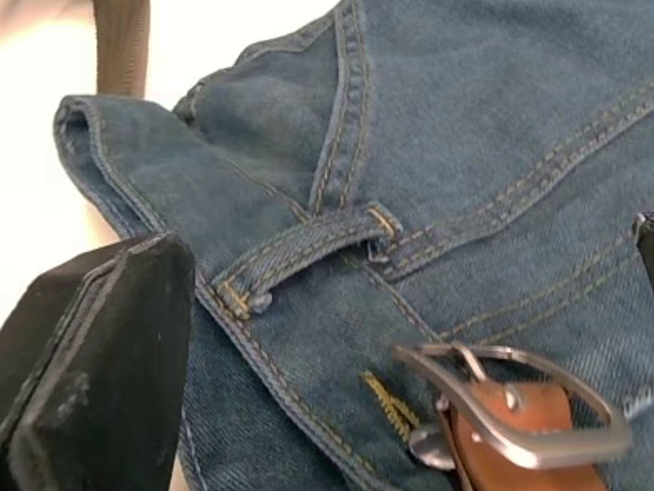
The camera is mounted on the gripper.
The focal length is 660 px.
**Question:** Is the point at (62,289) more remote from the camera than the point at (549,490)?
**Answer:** No.

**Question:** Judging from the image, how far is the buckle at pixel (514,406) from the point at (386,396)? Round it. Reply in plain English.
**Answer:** Roughly 3 cm in a straight line.

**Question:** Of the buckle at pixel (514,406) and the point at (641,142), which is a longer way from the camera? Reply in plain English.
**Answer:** The point at (641,142) sits farther back.

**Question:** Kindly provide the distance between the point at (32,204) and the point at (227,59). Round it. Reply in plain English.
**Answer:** About 11 cm.

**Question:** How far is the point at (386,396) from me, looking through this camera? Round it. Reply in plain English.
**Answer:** The depth is 16 cm.

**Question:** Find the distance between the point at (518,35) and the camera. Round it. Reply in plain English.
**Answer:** The point at (518,35) sits about 25 cm away.

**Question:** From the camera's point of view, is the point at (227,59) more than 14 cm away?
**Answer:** Yes.

